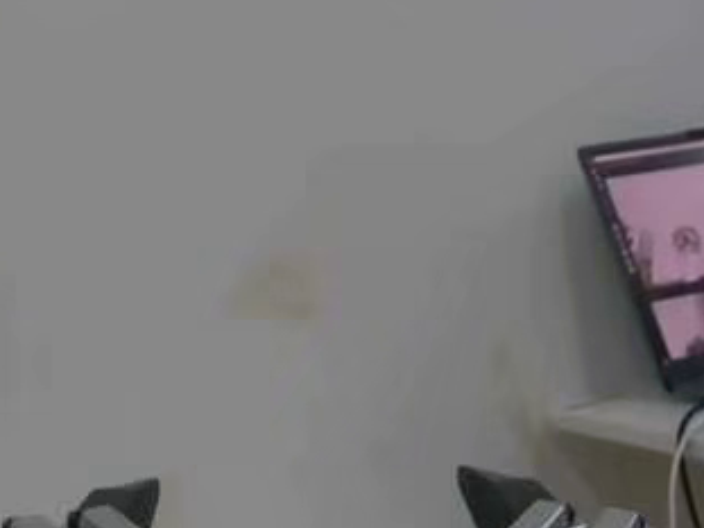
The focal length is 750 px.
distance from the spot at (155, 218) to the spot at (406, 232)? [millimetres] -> 238
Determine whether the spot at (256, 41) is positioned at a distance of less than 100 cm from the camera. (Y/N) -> Y.
